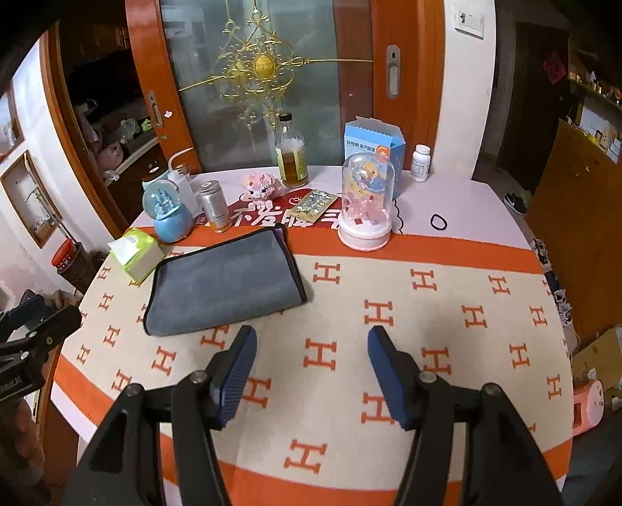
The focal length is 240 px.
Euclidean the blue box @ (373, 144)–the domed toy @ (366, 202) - 6.2 inches
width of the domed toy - 3.5 inches
